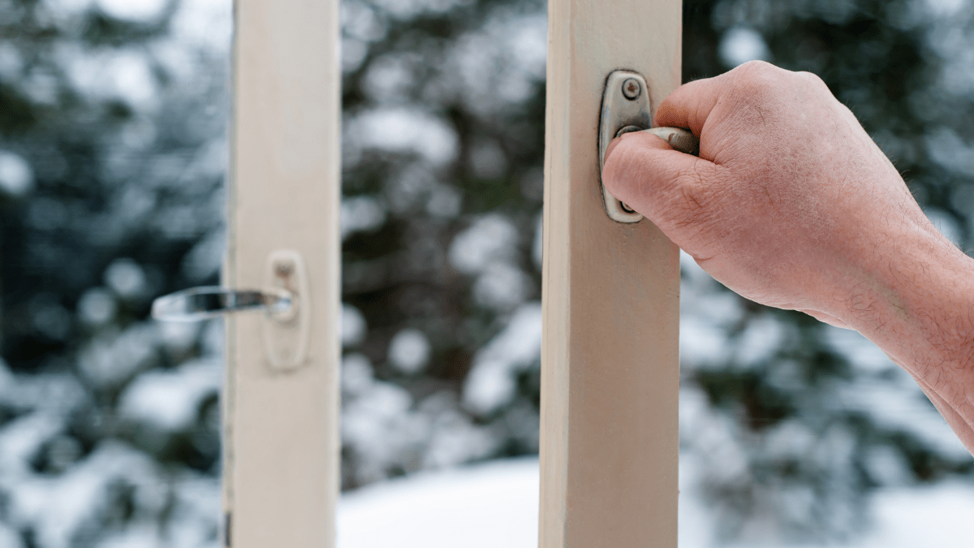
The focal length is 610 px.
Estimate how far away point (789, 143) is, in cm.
24.6
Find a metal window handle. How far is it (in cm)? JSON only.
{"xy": [267, 299], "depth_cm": 34.3}
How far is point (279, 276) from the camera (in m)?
0.356
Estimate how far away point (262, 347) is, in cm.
35.8
